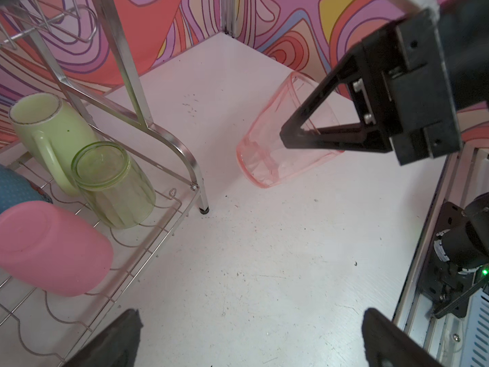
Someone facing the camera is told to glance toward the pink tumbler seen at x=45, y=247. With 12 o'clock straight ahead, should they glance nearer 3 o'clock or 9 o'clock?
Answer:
3 o'clock
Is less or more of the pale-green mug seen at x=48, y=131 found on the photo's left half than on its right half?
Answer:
more
